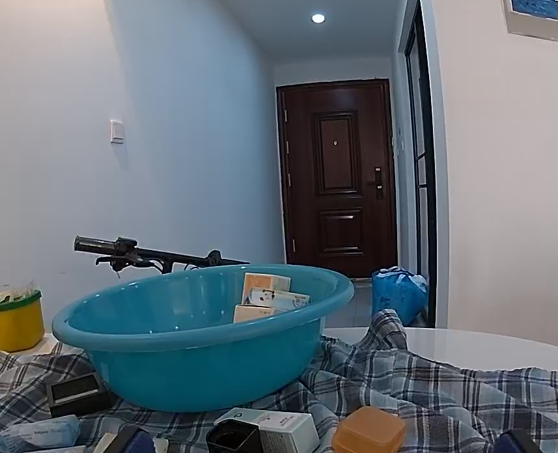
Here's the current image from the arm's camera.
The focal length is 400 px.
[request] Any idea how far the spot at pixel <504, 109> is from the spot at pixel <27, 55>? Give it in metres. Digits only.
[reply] 1.68
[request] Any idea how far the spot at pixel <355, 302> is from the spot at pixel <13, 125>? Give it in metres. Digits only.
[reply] 2.99
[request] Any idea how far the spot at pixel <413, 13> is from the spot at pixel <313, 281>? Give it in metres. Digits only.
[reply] 2.43
